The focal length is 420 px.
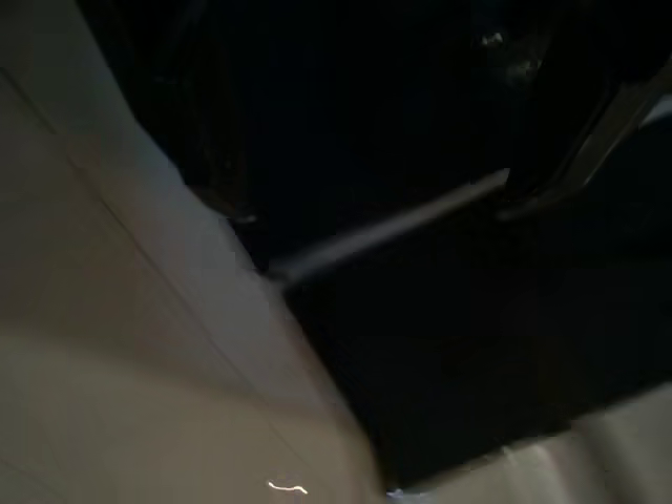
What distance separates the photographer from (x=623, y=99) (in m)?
0.064

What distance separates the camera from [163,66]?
64 mm

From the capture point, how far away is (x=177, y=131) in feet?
0.224

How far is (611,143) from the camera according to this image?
7.1 cm

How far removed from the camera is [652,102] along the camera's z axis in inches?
2.34

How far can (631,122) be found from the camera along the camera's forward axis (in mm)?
66

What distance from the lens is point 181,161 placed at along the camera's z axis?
0.229 ft

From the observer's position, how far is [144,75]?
63mm
